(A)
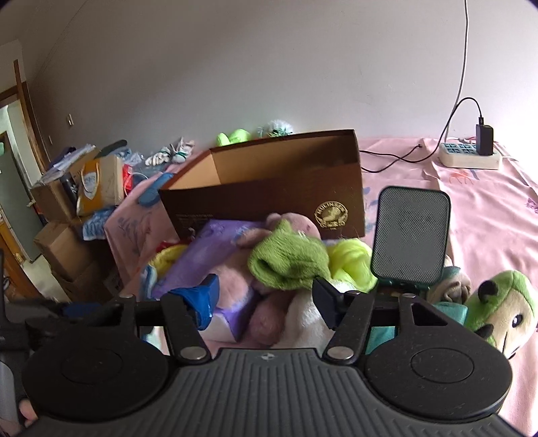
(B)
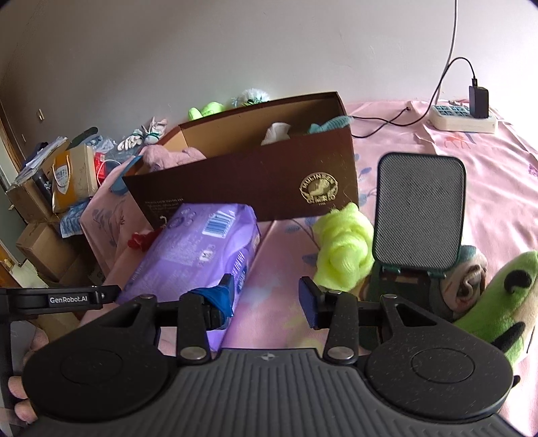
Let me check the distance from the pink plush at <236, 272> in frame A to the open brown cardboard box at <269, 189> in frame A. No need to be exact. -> That's roughly 14 centimeters.
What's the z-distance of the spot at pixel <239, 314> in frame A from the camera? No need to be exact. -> Close to 22 centimeters.
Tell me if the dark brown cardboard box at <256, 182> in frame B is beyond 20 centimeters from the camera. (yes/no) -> yes
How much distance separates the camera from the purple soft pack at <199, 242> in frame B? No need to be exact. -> It's roughly 23 centimeters from the lens.
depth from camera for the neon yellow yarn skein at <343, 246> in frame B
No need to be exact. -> The depth is 21 centimeters.
